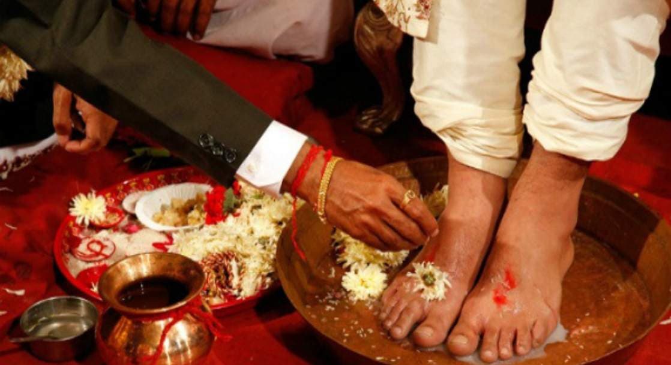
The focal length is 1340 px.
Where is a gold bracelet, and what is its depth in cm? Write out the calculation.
Pixel: (325, 188)
Opposite edges: (319, 219), (332, 158)
Apparent size = √((332 − 319)² + (219 − 158)²) = 62 px
Real size ≈ 6.4 cm
Depth = focal length × real size / apparent size = 1340 × 6.4 / 62 = 138.3 cm
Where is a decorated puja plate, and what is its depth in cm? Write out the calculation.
Pixel: (200, 233)
Opposite edges: (62, 225), (277, 239)
Apparent size = √((277 − 62)² + (239 − 225)²) = 215 px
Real size ≈ 27.2 cm
Depth = focal length × real size / apparent size = 1340 × 27.2 / 215 = 169.5 cm
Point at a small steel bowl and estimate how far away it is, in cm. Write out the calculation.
Pixel: (60, 327)
Opposite edges: (24, 332), (95, 322)
Apparent size = √((95 − 24)² + (332 − 322)²) = 72 px
Real size ≈ 8.1 cm
Depth = focal length × real size / apparent size = 1340 × 8.1 / 72 = 150.8 cm
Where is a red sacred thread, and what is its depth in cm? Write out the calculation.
Pixel: (295, 191)
Opposite edges: (296, 252), (312, 145)
Apparent size = √((312 − 296)² + (252 − 145)²) = 108 px
Real size ≈ 11.3 cm
Depth = focal length × real size / apparent size = 1340 × 11.3 / 108 = 140.2 cm
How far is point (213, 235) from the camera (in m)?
1.655
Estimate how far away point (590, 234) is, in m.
1.651
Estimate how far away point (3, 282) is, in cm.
164.6
